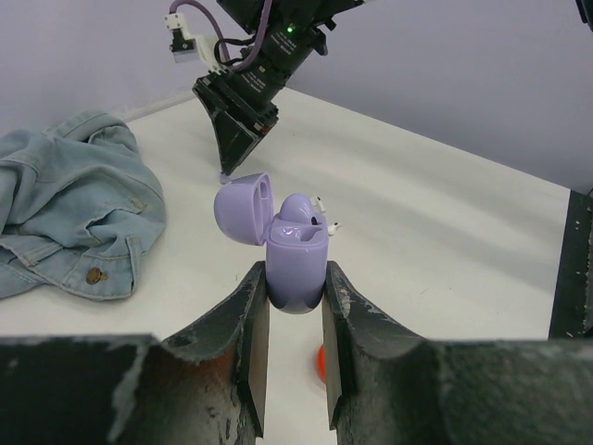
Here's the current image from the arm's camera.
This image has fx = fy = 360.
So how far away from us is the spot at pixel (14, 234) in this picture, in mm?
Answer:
381mm.
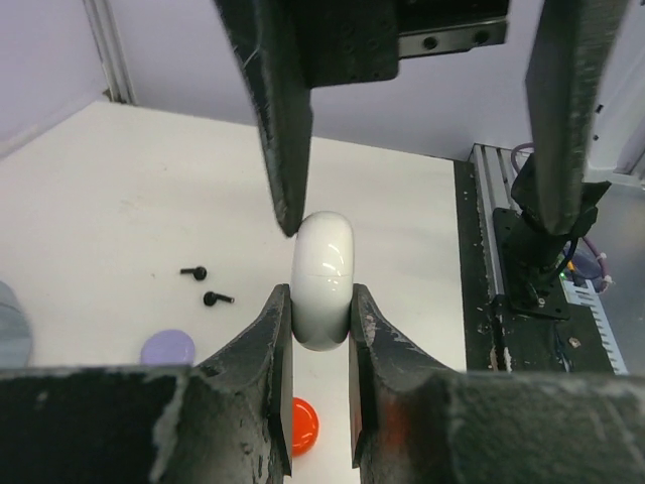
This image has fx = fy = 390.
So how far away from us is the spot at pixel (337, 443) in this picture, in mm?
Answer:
336mm.
